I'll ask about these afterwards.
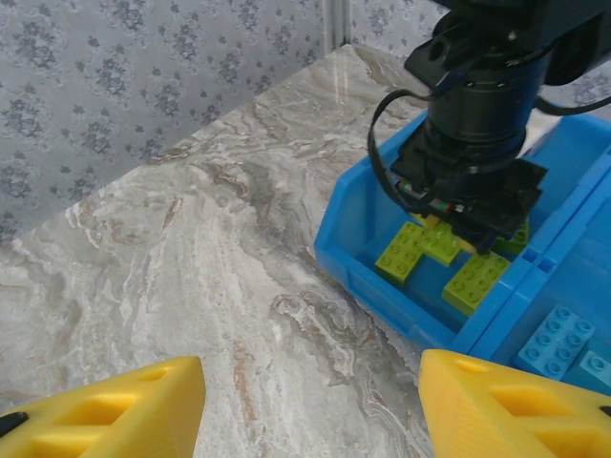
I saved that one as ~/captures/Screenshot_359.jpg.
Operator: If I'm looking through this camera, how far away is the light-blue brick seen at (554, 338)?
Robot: 29.7 cm
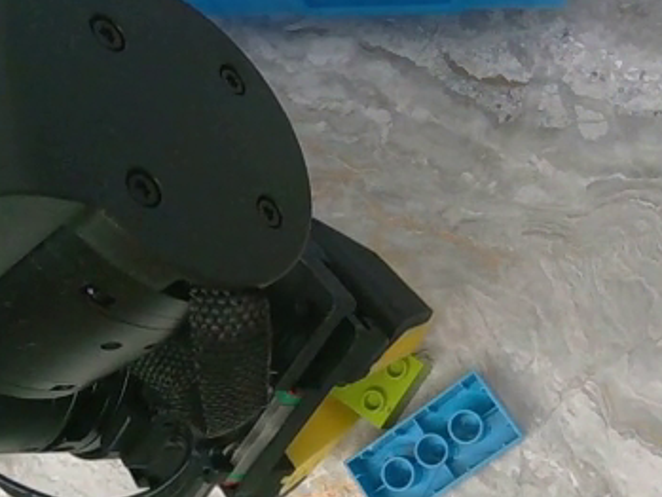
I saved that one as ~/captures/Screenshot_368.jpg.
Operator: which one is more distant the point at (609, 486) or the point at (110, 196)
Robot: The point at (609, 486)
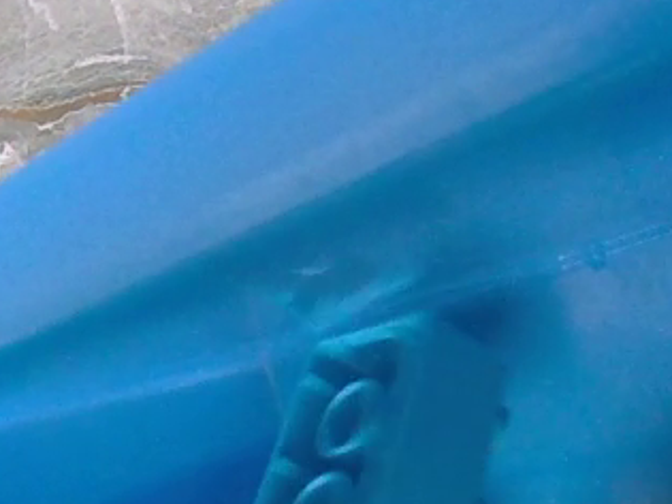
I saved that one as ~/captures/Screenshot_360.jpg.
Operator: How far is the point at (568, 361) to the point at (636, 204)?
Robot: 2.9 cm
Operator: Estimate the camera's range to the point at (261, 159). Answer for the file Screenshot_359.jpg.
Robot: 49.9 cm
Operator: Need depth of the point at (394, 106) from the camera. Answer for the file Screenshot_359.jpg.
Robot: 54.2 cm
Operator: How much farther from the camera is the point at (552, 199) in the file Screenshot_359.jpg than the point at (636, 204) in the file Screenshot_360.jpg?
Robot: 23.1 cm
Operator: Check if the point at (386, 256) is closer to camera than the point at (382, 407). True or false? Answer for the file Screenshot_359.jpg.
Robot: False
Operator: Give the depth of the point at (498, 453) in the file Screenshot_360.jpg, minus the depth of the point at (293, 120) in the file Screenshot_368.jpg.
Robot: -20.3 cm
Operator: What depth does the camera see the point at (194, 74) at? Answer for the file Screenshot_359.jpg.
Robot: 56.7 cm
